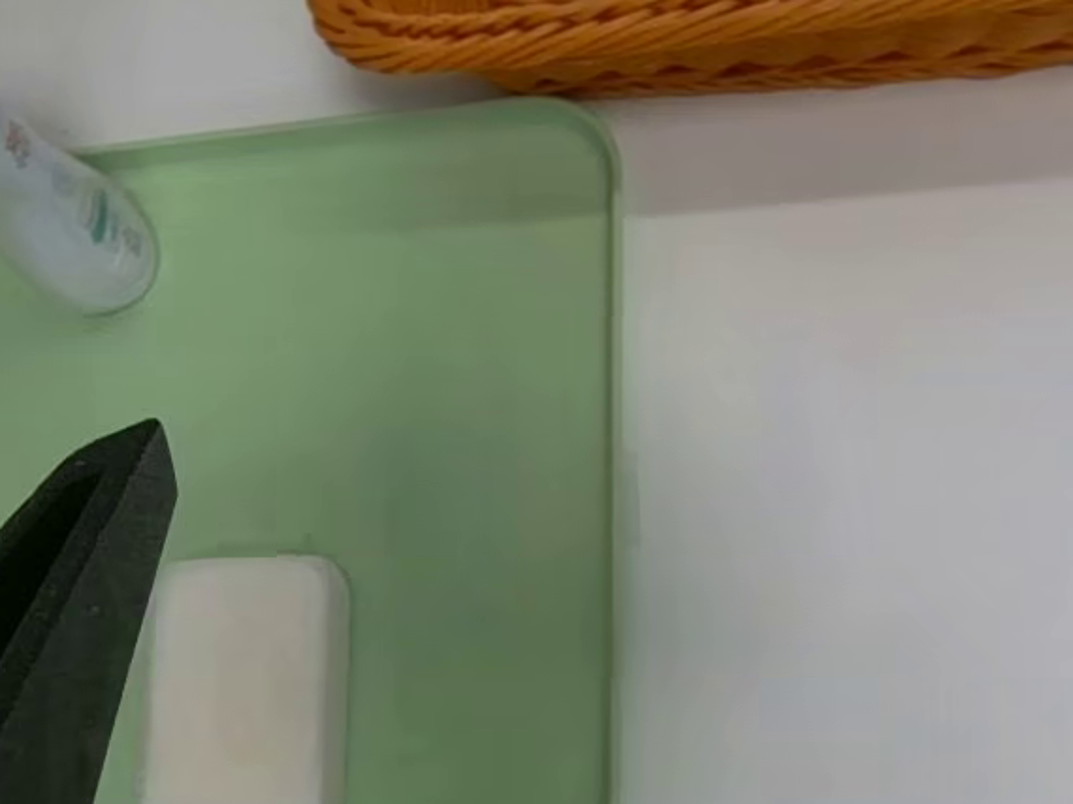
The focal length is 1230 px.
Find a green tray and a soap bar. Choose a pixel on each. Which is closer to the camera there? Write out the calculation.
Green tray: pixel (362, 354), depth ≈ 42.5 cm
Soap bar: pixel (245, 697), depth ≈ 37.3 cm
Compare the depths: 37.3 < 42.5
Closer: soap bar
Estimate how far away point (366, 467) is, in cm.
41.4
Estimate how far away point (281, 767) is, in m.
0.366
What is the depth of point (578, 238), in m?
0.418
